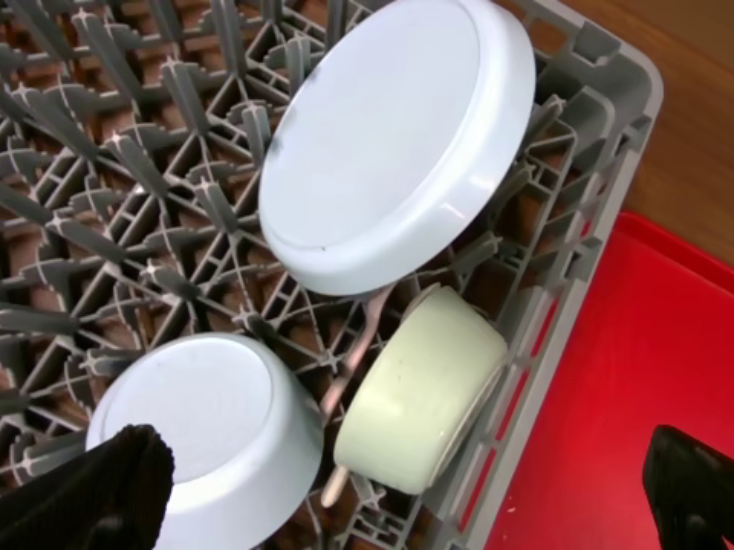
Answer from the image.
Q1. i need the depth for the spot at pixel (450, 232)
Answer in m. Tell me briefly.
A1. I'd estimate 0.211 m.

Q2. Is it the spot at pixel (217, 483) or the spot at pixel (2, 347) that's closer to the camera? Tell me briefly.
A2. That's the spot at pixel (217, 483).

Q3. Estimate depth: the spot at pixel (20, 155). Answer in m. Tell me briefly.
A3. 0.334 m from the camera.

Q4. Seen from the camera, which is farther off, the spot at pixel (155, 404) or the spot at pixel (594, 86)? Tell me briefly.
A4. The more distant is the spot at pixel (594, 86).

